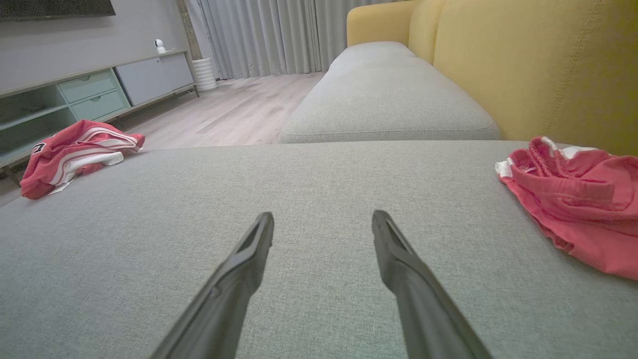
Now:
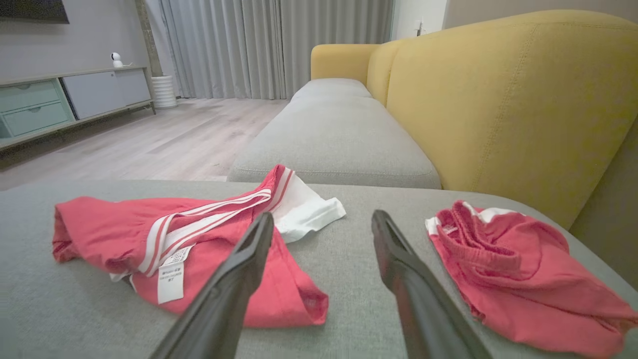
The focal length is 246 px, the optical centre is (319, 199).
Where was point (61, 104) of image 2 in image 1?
[117, 92]
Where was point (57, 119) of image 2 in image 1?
[115, 106]
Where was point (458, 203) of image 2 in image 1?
[536, 140]
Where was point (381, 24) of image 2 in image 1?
out of view
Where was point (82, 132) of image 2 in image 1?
[137, 118]
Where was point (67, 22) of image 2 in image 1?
[113, 13]
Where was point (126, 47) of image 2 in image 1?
[167, 32]
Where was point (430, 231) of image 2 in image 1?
[502, 174]
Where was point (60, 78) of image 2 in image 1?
[113, 67]
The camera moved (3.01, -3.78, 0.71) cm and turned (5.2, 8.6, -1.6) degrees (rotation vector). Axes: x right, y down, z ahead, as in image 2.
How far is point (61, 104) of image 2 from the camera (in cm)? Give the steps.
Match in image 1: (117, 92)
Lens distortion: too large to triangulate
Estimated depth: about 174.3 cm
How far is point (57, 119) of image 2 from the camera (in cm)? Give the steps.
Match in image 1: (115, 106)
Lens distortion: too large to triangulate
Estimated depth: about 173.5 cm
